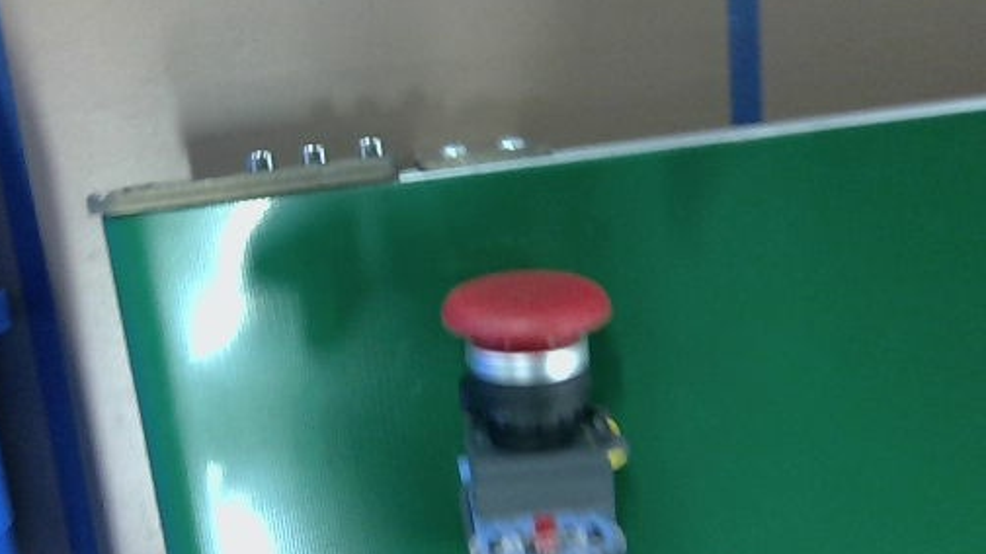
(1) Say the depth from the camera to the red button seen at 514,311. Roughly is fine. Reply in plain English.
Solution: From the viewpoint of this photo, the red button seen at 514,311 is 0.22 meters away.
